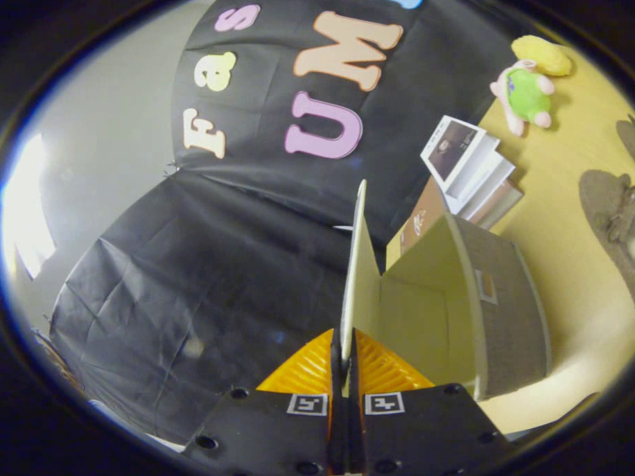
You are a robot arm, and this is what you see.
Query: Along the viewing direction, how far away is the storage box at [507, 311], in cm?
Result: 15.6 cm.
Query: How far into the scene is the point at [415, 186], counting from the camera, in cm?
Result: 89.6 cm.
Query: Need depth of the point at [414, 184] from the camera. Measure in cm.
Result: 89.0 cm.
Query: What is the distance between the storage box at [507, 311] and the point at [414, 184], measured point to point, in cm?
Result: 84.6 cm.
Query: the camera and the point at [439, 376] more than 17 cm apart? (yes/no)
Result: Yes.
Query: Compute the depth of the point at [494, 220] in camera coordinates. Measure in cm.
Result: 34.4 cm.
